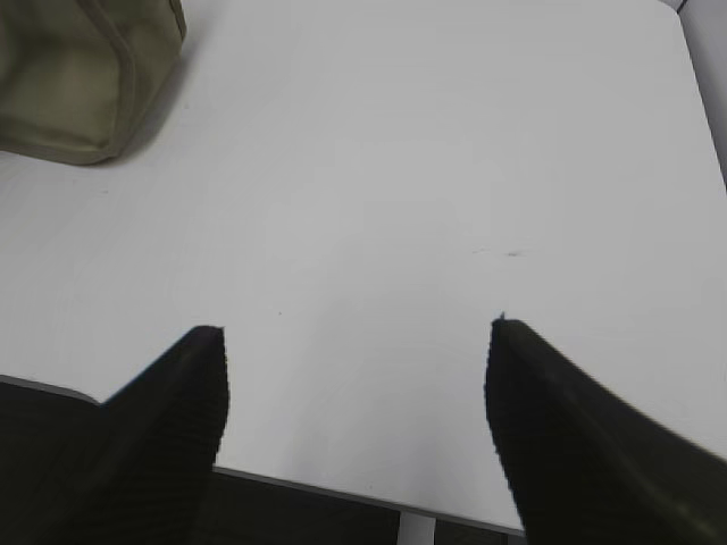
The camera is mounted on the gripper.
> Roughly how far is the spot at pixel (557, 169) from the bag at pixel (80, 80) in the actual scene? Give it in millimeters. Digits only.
366
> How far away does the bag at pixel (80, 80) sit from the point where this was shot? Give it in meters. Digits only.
0.387
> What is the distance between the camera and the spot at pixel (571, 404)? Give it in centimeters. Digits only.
8.5
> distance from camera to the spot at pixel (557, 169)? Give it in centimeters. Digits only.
46.2
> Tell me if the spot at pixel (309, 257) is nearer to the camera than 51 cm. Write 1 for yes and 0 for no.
1
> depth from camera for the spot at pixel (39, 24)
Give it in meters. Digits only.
0.359
